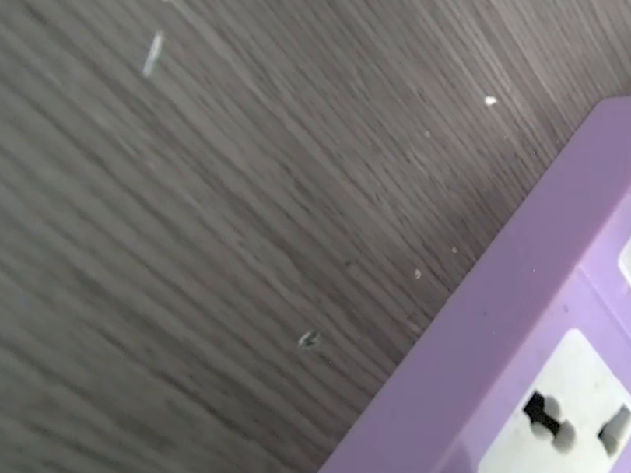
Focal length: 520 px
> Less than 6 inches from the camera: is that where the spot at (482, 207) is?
yes
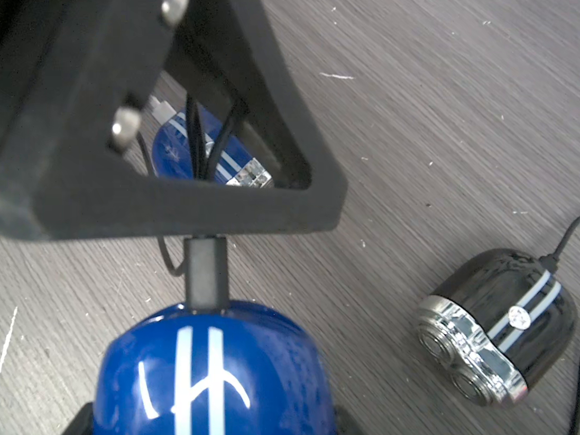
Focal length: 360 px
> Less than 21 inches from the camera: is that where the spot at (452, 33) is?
yes
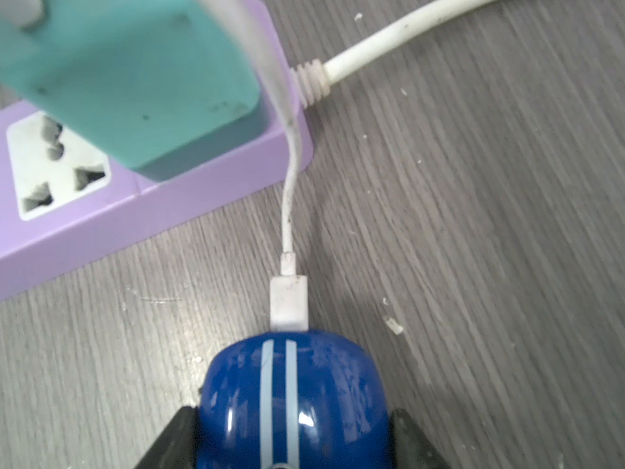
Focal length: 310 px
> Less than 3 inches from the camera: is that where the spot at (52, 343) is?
no
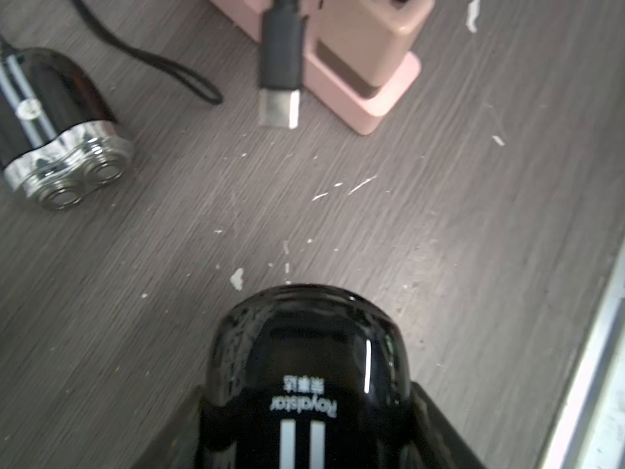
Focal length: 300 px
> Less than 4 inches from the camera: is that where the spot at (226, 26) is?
no
